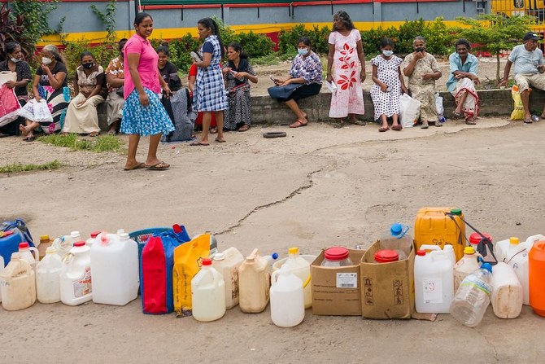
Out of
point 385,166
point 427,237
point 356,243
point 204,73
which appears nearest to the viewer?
point 427,237

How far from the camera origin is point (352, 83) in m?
11.0

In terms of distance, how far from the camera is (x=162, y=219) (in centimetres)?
648

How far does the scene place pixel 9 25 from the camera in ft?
47.3

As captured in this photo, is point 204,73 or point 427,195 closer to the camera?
point 427,195

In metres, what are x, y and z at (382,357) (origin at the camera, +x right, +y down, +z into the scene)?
(0.57, 0.90, 3.82)

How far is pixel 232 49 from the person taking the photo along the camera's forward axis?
10.9 metres

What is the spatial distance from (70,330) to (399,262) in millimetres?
1962

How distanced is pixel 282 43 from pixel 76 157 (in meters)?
11.8

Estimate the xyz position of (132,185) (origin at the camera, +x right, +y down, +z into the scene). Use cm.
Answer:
(-148, 3, 782)

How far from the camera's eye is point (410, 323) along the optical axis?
421cm

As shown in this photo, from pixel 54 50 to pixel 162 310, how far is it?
7830 mm

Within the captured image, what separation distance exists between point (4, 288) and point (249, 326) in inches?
63.5

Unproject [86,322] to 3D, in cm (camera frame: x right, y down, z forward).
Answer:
(-112, 84, 448)

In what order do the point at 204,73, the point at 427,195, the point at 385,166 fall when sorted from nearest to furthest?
the point at 427,195
the point at 385,166
the point at 204,73

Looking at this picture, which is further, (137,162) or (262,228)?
(137,162)

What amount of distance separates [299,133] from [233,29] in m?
10.1

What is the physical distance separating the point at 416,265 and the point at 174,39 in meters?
15.3

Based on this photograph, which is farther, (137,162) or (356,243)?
(137,162)

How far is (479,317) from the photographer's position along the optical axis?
4.08m

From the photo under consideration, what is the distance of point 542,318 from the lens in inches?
164

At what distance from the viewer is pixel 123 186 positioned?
7773 millimetres

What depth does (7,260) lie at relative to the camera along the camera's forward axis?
4984mm
